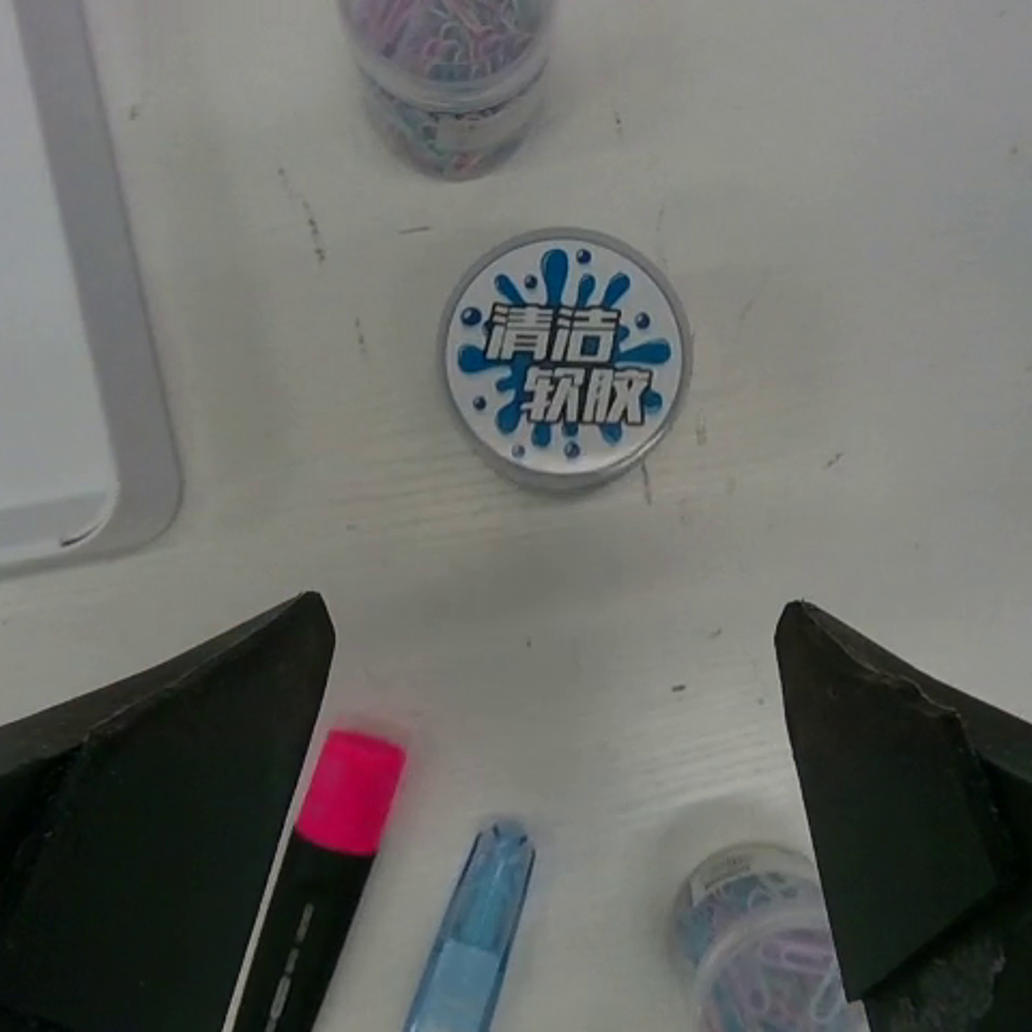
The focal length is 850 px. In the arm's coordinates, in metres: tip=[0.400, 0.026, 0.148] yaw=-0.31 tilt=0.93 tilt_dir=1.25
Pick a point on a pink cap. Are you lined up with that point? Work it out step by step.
Pink cap: pixel (345, 807)
Where the gripper would land, going straight down: (558, 594)
Error right in the picture: about -0.065 m
Error up in the picture: about -0.066 m
Picture right, in the arm's axes = (cos(yaw), sin(yaw)) = (cos(-0.31), sin(-0.31)) = (0.952, -0.305)
Picture up, in the arm's axes = (-sin(yaw), cos(yaw)) = (0.305, 0.952)
Move = error right * picture right + error up * picture up = -0.065 * (0.952, -0.305) + (-0.066) * (0.305, 0.952) = (-0.082, -0.043) m
Target = tip + move = (0.400, 0.026) + (-0.082, -0.043) = (0.318, -0.017) m
Distance to move = sqrt((-0.082)^2 + (-0.043)^2) = 0.093 m
Lined up (within 0.02 m)? 0.093 >= 0.02, so no
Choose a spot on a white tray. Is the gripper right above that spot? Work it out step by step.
White tray: pixel (35, 431)
Where the gripper would land, going straight down: (558, 594)
Error right in the picture: about -0.166 m
Error up in the picture: about 0.050 m
Picture right, in the arm's axes = (cos(yaw), sin(yaw)) = (cos(-0.31), sin(-0.31)) = (0.952, -0.305)
Picture up, in the arm's axes = (-sin(yaw), cos(yaw)) = (0.305, 0.952)
Move = error right * picture right + error up * picture up = -0.166 * (0.952, -0.305) + 0.050 * (0.305, 0.952) = (-0.143, 0.098) m
Target = tip + move = (0.400, 0.026) + (-0.143, 0.098) = (0.257, 0.124) m
Distance to move = sqrt((-0.143)^2 + 0.098^2) = 0.173 m
Lined up (within 0.02 m)? 0.173 >= 0.02, so no
